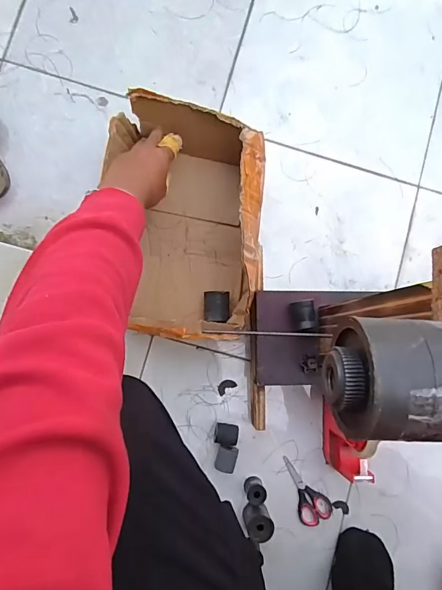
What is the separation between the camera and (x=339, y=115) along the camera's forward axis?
2.339ft

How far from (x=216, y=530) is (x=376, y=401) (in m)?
0.324

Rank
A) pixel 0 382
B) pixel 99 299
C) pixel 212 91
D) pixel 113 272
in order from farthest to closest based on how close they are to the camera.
pixel 212 91 > pixel 113 272 > pixel 99 299 > pixel 0 382

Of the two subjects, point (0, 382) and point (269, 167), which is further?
point (269, 167)

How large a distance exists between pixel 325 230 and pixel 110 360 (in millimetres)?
535

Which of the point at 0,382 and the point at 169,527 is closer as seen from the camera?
the point at 0,382

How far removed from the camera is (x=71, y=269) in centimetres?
28.8

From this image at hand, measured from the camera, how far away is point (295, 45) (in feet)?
2.363

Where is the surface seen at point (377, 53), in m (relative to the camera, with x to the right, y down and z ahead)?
(0.296, -0.455, 0.724)

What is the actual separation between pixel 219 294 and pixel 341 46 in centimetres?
53.1

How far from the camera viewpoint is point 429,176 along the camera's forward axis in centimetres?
72.4

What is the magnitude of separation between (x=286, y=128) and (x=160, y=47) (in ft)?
0.897

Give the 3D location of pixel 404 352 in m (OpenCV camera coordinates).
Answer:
(0.058, 0.018, 0.121)

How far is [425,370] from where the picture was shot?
0.390 feet

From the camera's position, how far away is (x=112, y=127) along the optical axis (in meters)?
0.582

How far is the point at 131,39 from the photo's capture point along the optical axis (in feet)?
2.304

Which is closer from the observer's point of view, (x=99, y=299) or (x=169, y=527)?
(x=99, y=299)

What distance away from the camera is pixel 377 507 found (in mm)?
676

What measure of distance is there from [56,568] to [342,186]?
692 millimetres

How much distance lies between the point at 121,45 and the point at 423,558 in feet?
3.529

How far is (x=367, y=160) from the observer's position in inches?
27.96

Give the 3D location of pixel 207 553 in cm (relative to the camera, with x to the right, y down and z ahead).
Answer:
(-1.3, 24.0, 35.6)

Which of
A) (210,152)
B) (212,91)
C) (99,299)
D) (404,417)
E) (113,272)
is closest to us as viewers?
(404,417)
